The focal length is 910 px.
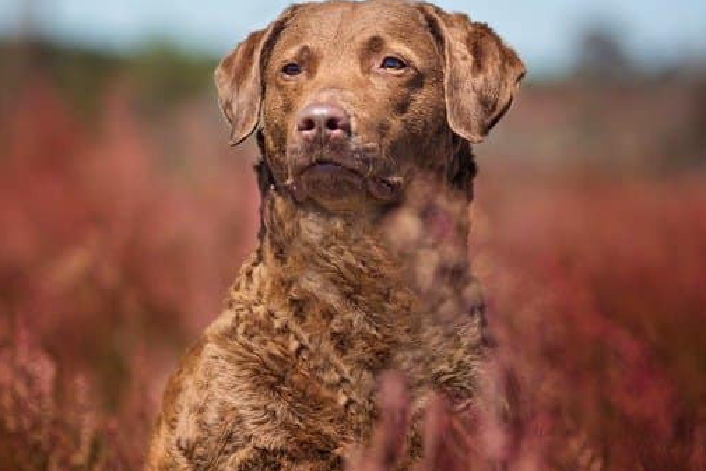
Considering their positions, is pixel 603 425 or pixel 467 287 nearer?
pixel 467 287

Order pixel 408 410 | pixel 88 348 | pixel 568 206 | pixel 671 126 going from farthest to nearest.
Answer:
pixel 671 126 > pixel 568 206 > pixel 88 348 > pixel 408 410

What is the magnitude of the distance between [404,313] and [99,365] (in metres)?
3.19

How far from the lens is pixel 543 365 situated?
319 cm

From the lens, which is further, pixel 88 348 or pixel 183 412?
pixel 88 348

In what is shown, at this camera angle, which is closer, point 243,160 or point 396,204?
point 396,204

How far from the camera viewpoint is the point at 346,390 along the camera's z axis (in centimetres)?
177

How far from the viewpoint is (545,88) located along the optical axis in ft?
68.0

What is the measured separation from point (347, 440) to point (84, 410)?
100 cm

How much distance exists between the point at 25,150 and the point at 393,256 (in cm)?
866

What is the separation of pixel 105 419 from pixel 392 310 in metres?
1.15

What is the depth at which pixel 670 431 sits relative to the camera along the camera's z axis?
7.10 feet

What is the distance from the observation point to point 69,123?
393 inches

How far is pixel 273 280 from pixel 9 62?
22.0 m

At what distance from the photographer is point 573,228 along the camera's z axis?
8.36m

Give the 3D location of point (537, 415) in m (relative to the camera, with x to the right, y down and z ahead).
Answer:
(0.45, 0.44, 2.26)

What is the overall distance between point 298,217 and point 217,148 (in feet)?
31.6

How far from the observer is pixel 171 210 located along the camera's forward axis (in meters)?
7.00

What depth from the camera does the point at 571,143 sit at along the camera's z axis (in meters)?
19.8

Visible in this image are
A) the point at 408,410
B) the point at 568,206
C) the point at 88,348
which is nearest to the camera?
the point at 408,410

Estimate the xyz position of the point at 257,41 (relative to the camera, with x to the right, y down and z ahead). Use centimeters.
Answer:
(-23, -47, 221)

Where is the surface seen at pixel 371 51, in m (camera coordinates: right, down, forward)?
(0.04, -0.42, 2.09)

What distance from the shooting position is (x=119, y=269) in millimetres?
5320
